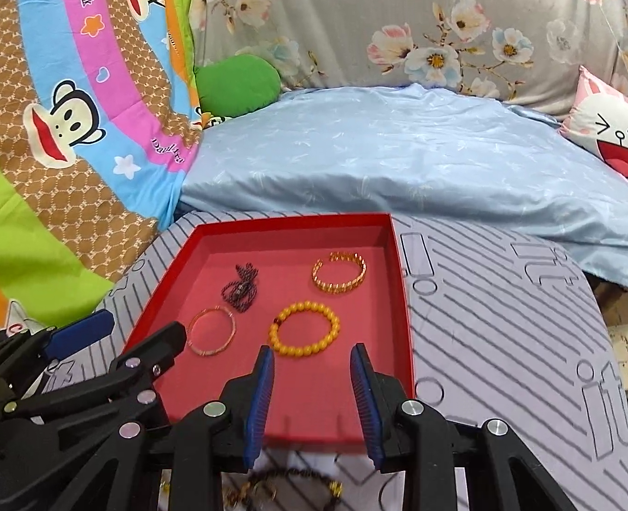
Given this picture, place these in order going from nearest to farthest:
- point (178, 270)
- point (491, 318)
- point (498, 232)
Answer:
point (491, 318), point (178, 270), point (498, 232)

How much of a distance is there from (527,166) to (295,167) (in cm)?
46.1

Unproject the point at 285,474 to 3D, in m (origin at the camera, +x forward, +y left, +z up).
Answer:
(0.163, 0.021, -0.157)

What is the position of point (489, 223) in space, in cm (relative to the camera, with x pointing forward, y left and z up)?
(38.3, -26.9, 5.5)

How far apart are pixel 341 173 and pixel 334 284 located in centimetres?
21.3

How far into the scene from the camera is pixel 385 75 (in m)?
0.950

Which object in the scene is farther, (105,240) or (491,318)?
(105,240)

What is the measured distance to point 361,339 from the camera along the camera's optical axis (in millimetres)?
247

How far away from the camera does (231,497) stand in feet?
0.484

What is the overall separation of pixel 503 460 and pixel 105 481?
0.101m

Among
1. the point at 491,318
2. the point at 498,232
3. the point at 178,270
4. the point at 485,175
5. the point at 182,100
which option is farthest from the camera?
the point at 182,100

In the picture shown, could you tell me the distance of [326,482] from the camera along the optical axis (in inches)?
6.11

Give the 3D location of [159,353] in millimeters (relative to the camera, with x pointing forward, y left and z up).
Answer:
(114, 72, -44)

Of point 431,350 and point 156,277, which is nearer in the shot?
point 431,350

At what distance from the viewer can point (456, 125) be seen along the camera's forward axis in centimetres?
63.3

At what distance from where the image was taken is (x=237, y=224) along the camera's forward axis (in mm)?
343

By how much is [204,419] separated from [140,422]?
1.06 inches

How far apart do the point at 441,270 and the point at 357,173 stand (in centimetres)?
21.0

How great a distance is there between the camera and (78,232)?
0.378 meters

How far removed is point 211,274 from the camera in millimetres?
344

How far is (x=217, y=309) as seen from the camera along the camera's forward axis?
11.66 inches

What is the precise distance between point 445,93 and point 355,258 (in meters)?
0.959
